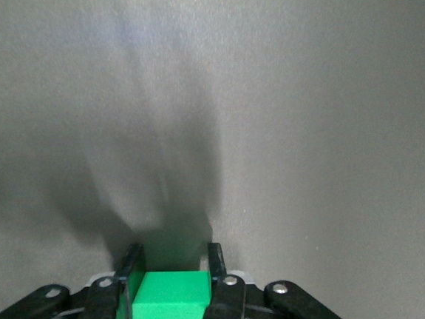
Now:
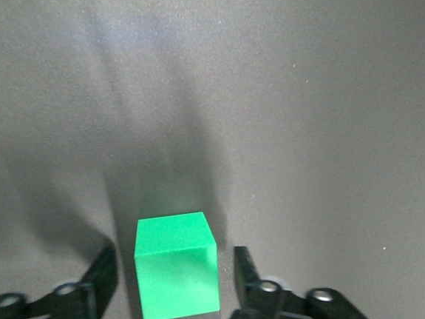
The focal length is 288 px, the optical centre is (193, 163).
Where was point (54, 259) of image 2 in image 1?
out of view
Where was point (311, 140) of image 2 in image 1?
[316, 291]
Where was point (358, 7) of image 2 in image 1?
[363, 190]
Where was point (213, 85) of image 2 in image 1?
[235, 256]
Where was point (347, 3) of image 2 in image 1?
[354, 188]
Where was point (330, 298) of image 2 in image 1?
on the gripper
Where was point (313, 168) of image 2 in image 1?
hidden
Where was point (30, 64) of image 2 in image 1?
[89, 250]
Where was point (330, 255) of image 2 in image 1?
out of view
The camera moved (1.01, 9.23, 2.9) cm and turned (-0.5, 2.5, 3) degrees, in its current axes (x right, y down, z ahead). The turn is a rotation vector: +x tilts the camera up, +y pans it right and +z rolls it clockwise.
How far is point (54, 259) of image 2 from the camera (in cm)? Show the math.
Match in image 1: out of view, so can't triangulate
Depth ≈ 14.9 cm
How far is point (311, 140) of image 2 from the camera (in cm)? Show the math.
Match in image 1: (316, 291)
Lens distortion: small
Corrected for the turn = (316, 291) rotated by (0.5, -2.5, -3) degrees = (307, 280)
Shift in y = 280 − 140 = 140 px
Pixels from centre = 280 − 163 = 117 px
Depth = (focal length × move down − pixels from centre × move ahead) ÷ shift = (288 × 9.23 − 117 × 2.9) ÷ 140 = (2658.24 − 339.3) ÷ 140 = 2318.94 ÷ 140 = 16.6 cm
